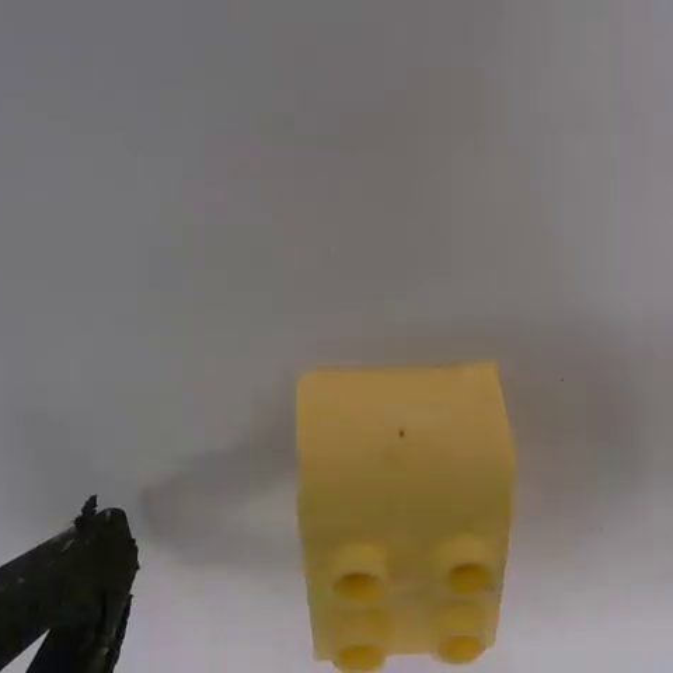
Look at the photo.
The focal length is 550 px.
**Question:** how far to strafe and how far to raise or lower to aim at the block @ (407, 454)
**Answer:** 0.1 centimetres right, then 2.5 centimetres up

